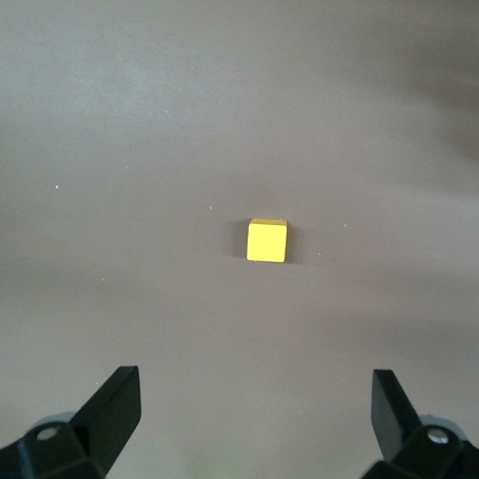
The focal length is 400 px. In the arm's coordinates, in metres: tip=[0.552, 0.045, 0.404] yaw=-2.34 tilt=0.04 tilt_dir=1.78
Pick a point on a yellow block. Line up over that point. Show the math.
Yellow block: at (266, 235)
Spot straight below the gripper: (281, 239)
Offset right in the image ~ -0.020 m
Offset up in the image ~ 0.005 m
Image right, in the arm's axes = (cos(yaw), sin(yaw)) = (cos(-2.34), sin(-2.34)) = (-0.696, -0.718)
Image up, in the arm's axes = (-sin(yaw), cos(yaw)) = (0.718, -0.696)
Move = offset right * image right + offset up * image up = -0.020 * (-0.696, -0.718) + 0.005 * (0.718, -0.696) = (0.018, 0.011) m
Goal = tip + move = (0.552, 0.045) + (0.018, 0.011) = (0.570, 0.056) m
Length of the move = sqrt(0.018**2 + 0.011**2) = 0.021 m
Already lined up (within 0.02 m)? 0.021 >= 0.02, so no
